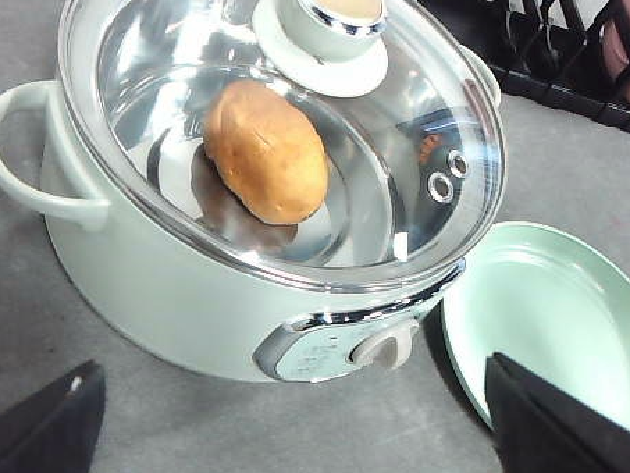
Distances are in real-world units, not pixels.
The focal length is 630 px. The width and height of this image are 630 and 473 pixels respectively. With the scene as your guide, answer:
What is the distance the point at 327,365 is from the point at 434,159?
145 mm

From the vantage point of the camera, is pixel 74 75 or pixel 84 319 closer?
pixel 74 75

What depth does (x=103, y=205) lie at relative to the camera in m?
0.273

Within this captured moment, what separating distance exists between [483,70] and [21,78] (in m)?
0.322

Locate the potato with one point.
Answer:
[266, 152]

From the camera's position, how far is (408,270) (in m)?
0.300

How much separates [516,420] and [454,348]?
32.5cm

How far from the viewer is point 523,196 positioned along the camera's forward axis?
571 millimetres

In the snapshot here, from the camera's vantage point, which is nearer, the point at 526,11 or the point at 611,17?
the point at 526,11

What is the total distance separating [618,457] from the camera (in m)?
0.088

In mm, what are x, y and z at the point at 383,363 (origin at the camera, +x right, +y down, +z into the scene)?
(36, 67, 332)

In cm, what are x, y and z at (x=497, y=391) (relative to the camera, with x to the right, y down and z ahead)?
(3.4, 2.9, 12.0)

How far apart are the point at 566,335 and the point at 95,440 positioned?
452 mm

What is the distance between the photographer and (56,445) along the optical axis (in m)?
0.103

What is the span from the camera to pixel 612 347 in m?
0.514

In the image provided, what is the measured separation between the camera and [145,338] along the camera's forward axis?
0.334 metres

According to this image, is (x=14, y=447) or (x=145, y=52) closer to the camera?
(x=14, y=447)

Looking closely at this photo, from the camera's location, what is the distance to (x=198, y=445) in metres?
0.355
